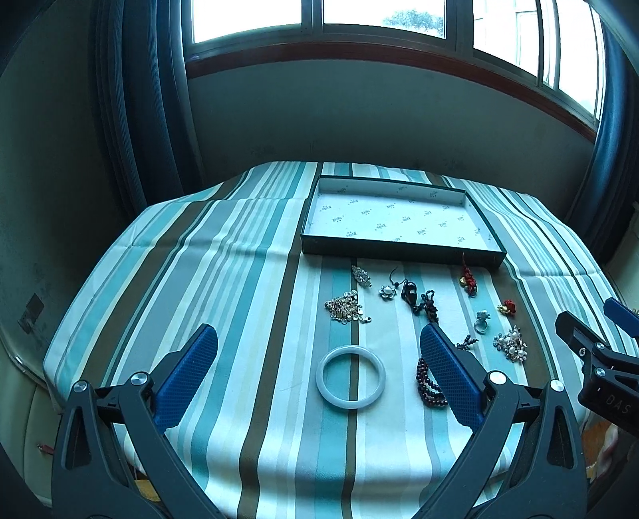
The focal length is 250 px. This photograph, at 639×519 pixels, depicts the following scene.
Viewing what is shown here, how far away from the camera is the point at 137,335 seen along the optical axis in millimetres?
249

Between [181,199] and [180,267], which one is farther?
[181,199]

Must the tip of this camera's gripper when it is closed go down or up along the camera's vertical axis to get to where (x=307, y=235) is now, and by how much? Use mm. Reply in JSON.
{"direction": "up", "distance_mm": 67}

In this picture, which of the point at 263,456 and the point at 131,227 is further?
the point at 131,227

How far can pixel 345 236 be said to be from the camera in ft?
1.29

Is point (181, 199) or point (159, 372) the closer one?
point (159, 372)

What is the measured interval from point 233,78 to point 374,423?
1.02 m

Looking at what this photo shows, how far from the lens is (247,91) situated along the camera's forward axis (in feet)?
2.36

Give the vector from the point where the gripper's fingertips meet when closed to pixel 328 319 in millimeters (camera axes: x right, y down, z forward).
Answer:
(10, 37, 152)

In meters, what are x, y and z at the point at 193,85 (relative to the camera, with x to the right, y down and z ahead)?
(-0.492, -0.677, 0.685)

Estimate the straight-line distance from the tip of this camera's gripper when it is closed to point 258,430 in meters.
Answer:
0.15

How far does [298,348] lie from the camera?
0.833 feet

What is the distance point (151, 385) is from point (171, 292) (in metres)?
0.29

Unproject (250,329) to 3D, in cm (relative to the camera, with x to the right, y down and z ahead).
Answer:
(-8.1, 8.3, 27.1)

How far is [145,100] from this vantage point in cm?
52.1

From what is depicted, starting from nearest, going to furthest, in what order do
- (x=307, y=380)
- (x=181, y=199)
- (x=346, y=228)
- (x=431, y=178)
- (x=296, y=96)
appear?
(x=307, y=380) < (x=346, y=228) < (x=181, y=199) < (x=431, y=178) < (x=296, y=96)

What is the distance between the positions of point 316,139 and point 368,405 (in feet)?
2.85

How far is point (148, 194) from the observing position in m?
0.72

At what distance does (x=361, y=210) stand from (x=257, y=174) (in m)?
0.34

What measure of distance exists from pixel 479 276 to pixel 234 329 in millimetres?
359

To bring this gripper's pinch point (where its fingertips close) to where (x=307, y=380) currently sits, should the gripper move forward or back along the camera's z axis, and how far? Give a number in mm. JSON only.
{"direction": "forward", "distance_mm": 96}

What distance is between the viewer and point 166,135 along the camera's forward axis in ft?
2.12

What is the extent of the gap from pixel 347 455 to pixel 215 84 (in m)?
1.07

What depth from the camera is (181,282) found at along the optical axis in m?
0.32

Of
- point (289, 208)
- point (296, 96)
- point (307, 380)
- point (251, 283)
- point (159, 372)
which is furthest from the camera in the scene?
point (296, 96)

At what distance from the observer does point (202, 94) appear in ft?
2.35

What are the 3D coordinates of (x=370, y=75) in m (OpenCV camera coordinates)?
(0.173, -0.625, 0.655)
